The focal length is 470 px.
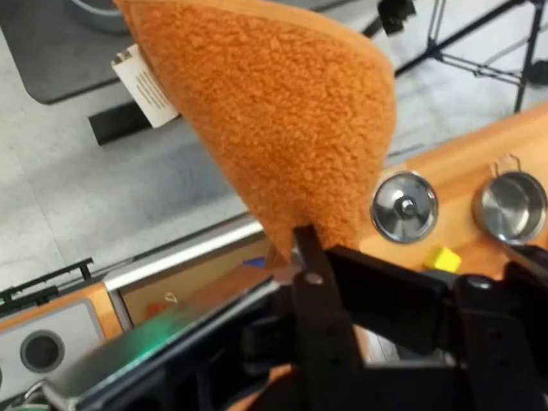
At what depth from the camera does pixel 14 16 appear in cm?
42.0

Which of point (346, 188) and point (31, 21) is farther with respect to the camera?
point (31, 21)

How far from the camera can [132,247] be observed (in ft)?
3.455

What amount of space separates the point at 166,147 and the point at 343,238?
0.967 m

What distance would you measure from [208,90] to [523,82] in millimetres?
1130

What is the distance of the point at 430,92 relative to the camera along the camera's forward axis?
1.223m

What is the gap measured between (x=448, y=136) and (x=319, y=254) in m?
1.172

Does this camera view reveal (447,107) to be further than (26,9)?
Yes

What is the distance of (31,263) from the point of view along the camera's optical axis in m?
1.007

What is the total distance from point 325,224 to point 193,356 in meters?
0.083

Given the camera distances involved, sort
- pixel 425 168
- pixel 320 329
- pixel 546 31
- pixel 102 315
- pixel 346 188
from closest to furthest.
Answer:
pixel 320 329
pixel 346 188
pixel 102 315
pixel 425 168
pixel 546 31

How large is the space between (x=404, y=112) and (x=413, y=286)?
114.6 cm

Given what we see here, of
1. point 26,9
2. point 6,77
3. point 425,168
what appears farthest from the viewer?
point 6,77

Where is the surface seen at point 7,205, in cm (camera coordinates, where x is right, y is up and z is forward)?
(-58.7, 0.0, 100.2)

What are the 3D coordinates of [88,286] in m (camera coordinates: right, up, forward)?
(-0.230, -0.100, 0.569)

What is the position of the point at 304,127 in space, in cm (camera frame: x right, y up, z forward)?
(1.0, 2.6, 15.9)

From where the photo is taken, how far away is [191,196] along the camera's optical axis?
3.559 feet

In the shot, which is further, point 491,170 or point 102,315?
point 491,170

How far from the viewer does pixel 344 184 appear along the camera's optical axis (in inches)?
6.48

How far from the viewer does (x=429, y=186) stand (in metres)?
0.627

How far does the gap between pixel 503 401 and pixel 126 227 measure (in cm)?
104.3

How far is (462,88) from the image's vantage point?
1.241 meters

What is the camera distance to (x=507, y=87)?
126.3 cm
